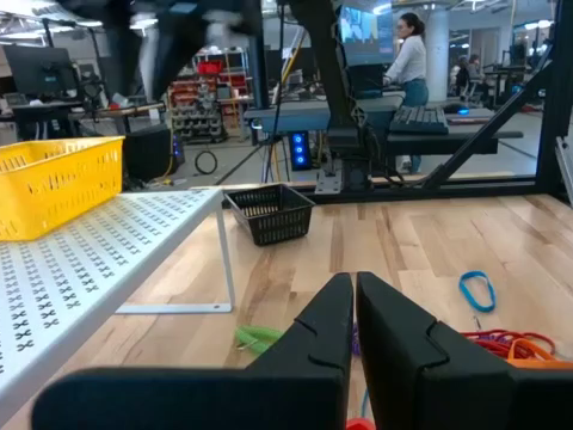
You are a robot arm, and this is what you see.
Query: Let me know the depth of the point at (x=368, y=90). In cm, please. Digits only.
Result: 140.5
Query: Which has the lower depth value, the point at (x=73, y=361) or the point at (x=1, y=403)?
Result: point at (x=1, y=403)
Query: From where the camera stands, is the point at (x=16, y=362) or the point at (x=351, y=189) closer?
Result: point at (x=16, y=362)
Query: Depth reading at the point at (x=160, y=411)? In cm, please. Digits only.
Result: 3.6
